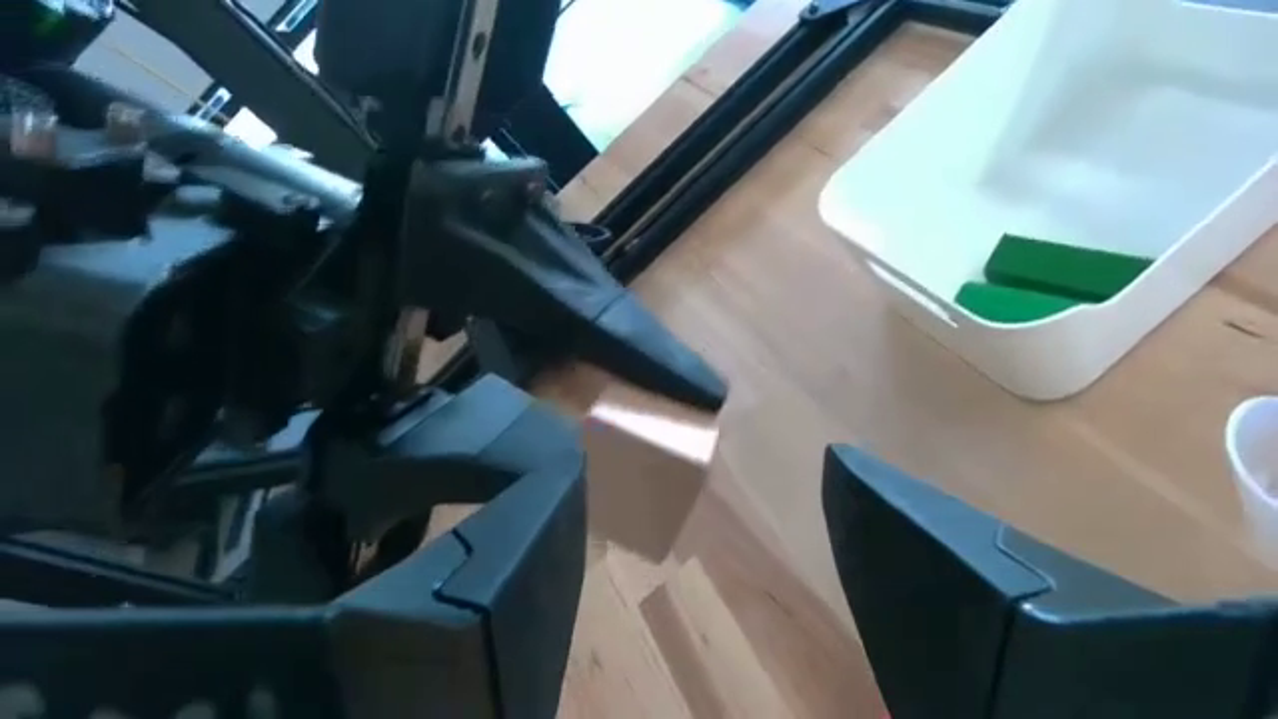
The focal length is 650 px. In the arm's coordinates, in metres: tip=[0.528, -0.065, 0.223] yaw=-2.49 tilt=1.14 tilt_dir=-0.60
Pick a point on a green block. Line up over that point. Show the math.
Green block: pixel (1049, 278)
Spot straight below the gripper: (1000, 710)
Offset right in the image ≈ 0.082 m
Offset up in the image ≈ 0.172 m
Image right, in the arm's axes = (cos(yaw), sin(yaw)) = (cos(-2.49), sin(-2.49)) = (-0.795, -0.606)
Image up, in the arm's axes = (-sin(yaw), cos(yaw)) = (0.606, -0.795)
Move = offset right * image right + offset up * image up = 0.082 * (-0.795, -0.606) + 0.172 * (0.606, -0.795) = (0.039, -0.186) m
Target = tip + move = (0.528, -0.065) + (0.039, -0.186) = (0.567, -0.251) m
Distance to move = sqrt(0.039^2 + (-0.186)^2) = 0.190 m
Lined up before moving (within 0.02 m)? 0.190 >= 0.02, so no
